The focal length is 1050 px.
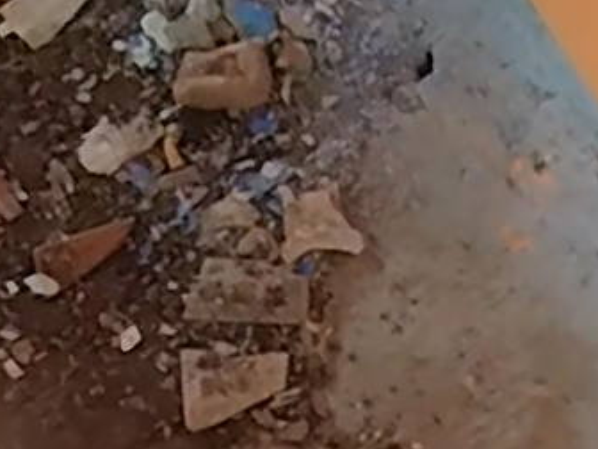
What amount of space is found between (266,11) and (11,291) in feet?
0.720

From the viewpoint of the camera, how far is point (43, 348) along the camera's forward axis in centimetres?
59.0

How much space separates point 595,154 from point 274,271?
207mm

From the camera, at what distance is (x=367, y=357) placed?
589mm

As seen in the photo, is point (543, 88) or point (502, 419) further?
point (543, 88)

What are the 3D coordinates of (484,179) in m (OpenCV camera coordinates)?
(0.111, -0.027, 0.619)

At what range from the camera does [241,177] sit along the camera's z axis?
0.608 meters

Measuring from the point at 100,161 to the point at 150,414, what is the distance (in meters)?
0.146

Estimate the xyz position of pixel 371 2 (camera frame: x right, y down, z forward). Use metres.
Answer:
(0.045, -0.138, 0.652)

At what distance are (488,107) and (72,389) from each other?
29.6 cm

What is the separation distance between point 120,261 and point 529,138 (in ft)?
0.831

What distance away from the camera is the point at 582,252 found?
1.982ft

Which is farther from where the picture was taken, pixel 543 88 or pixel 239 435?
pixel 543 88

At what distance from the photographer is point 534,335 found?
0.585m

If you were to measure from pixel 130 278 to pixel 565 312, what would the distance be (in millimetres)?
247

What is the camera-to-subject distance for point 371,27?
64.7 centimetres

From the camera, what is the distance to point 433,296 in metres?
0.604

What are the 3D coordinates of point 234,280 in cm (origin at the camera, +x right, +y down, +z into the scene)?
(-3.6, 3.2, 59.2)

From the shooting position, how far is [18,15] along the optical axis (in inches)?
25.26

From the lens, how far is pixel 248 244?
59.8 cm
